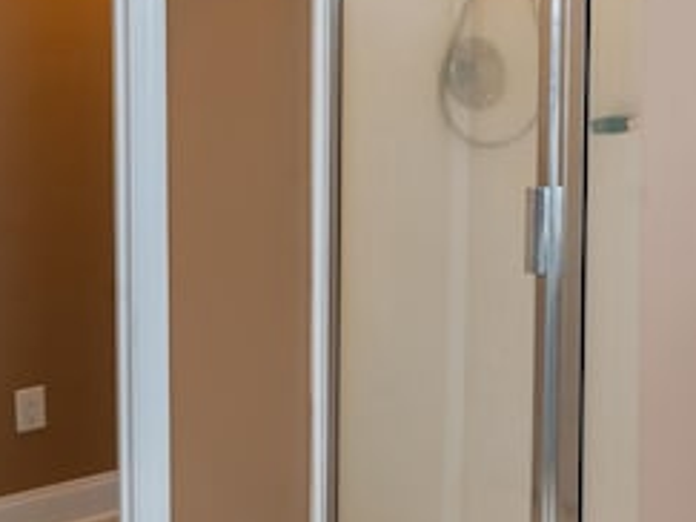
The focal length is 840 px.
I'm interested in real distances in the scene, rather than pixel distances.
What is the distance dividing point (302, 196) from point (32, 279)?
1.13 meters

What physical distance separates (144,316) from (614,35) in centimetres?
107

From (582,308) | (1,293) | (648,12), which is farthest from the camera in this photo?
(1,293)

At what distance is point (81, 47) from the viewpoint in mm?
2654

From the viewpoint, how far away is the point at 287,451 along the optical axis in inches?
77.9

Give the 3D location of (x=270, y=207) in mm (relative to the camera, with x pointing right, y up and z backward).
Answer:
(-156, 122, -1881)

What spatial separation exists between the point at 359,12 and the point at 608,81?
73 cm

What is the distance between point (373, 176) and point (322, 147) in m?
0.17

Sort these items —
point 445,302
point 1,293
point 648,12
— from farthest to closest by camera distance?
point 1,293
point 445,302
point 648,12

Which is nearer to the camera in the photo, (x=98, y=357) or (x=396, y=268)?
(x=396, y=268)

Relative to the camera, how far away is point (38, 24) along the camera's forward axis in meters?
2.58

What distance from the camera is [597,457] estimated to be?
1287 mm

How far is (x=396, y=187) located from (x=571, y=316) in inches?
21.7

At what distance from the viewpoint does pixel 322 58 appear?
186 centimetres

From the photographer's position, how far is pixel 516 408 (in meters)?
1.45

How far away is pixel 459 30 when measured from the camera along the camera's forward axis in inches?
60.5

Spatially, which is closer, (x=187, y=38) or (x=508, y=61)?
(x=508, y=61)

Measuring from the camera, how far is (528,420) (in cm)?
141

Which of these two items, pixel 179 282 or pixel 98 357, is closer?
pixel 179 282

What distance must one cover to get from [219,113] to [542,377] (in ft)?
2.87

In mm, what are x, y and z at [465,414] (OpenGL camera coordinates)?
(229, -281, -1601)

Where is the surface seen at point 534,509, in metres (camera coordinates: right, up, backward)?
(0.31, -0.40, -1.40)

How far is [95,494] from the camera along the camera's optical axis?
9.32ft
